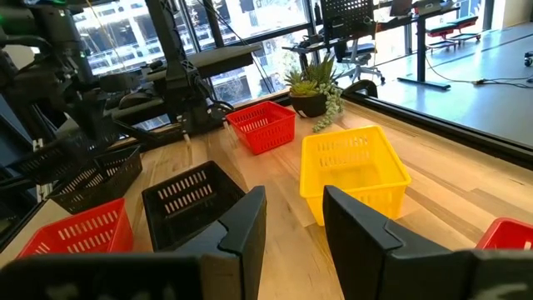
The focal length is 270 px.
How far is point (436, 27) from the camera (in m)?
3.67
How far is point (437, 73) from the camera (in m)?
3.12
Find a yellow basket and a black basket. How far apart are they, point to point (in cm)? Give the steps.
Yellow basket: at (351, 161), depth ≈ 41.2 cm
Black basket: at (75, 199), depth ≈ 41.5 cm
Gap in the image plane ≈ 42.9 cm
Depth gap = 41.5 - 41.2 = 0.3 cm
Total distance = sqrt(gap in the image plane^2 + depth gap^2) = sqrt(42.9^2 + 0.3^2) = 42.9 cm
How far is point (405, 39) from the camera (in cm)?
375.7
